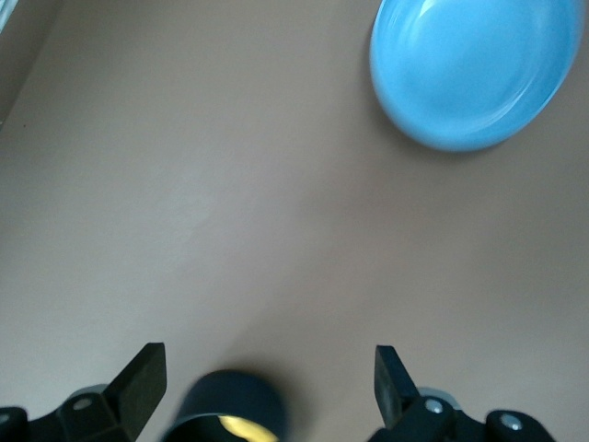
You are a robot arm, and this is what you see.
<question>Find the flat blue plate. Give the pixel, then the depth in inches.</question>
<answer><474, 70>, 14.7 inches</answer>
